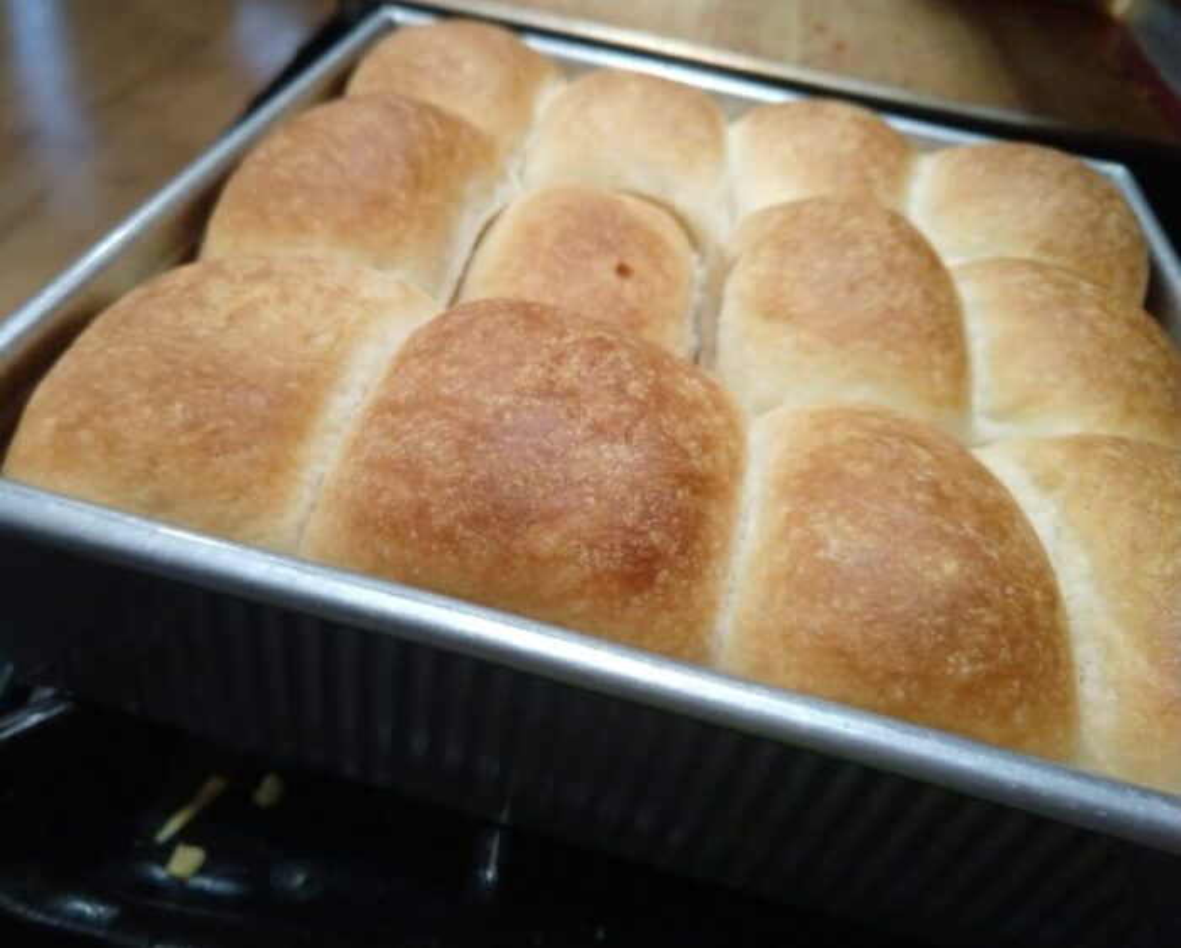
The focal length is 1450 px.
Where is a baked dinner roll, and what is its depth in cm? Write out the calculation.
Location: (542, 476)
Endpoints: (350, 436), (731, 517)
Apparent span = √((731 − 350)² + (517 − 436)²) = 390 px
Actual span ≈ 6.2 cm
Depth = focal length × actual span ÷ apparent span = 1450 × 6.2 ÷ 390 = 23.1 cm
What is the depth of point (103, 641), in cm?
23.2
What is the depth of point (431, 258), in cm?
29.3
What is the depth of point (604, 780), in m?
0.226
